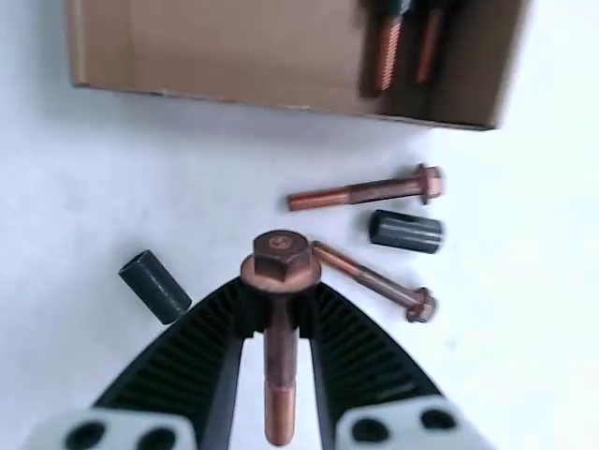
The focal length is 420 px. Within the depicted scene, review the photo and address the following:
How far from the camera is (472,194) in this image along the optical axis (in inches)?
9.22

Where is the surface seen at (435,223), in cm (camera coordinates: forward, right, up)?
(22.3, 7.1, 0.0)

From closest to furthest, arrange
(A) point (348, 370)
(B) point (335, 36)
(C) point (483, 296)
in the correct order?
(A) point (348, 370) → (B) point (335, 36) → (C) point (483, 296)

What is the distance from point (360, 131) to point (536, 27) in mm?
105

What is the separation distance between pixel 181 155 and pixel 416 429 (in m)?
0.18

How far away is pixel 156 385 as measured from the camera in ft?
0.29

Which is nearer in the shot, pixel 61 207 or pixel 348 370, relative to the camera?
pixel 348 370

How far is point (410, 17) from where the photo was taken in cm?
20.6

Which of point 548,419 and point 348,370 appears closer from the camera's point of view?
point 348,370

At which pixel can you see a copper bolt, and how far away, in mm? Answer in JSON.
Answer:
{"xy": [280, 268], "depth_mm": 117}

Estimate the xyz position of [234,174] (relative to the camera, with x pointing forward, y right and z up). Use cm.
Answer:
(21.7, -3.4, 2.5)

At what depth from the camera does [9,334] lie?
0.726ft

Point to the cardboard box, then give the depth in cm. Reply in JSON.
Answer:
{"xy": [187, 48], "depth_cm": 20.0}

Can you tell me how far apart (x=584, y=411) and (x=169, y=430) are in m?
0.30

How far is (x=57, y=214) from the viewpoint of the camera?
21.2 cm

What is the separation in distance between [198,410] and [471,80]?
0.17 m

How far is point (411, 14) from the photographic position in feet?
0.67

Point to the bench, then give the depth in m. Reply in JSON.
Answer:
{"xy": [85, 197], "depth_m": 0.212}

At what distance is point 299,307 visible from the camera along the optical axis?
121 millimetres

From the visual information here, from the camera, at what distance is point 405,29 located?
0.21 m
